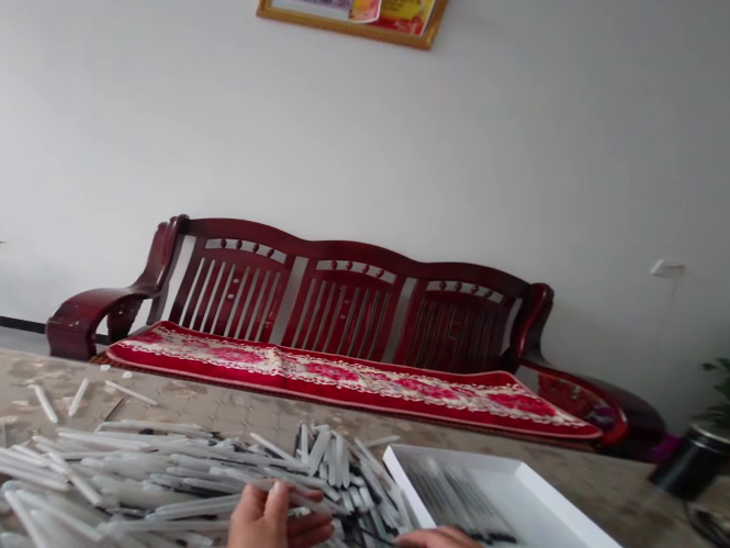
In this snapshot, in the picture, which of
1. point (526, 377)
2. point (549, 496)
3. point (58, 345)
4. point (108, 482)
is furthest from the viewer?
point (526, 377)

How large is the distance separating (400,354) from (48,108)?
1994 millimetres

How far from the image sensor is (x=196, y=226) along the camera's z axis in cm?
138.0

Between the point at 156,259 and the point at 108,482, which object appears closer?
the point at 108,482

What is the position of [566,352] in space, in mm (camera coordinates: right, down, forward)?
(857, 471, 1746)

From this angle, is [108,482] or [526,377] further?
[526,377]

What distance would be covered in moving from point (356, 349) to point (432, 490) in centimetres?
101.2

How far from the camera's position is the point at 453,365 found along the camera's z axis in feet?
5.449

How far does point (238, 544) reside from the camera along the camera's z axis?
250mm

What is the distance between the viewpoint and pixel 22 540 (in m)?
0.224

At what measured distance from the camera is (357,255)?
1555 mm

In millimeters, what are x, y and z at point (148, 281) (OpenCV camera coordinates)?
(-906, 32, 1298)

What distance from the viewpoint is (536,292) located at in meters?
1.717

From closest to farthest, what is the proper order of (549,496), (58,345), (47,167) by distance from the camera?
(549,496) → (58,345) → (47,167)

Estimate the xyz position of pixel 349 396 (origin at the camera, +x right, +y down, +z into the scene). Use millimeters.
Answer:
(-44, 479, 1002)

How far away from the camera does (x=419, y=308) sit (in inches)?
64.74

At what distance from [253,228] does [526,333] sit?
1.353 meters

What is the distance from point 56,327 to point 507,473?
1096mm

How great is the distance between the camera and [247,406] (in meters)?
0.594

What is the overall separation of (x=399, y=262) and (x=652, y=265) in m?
1.127

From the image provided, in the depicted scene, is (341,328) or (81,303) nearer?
(81,303)

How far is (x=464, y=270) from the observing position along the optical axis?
171.2cm

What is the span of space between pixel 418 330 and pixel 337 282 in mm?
469
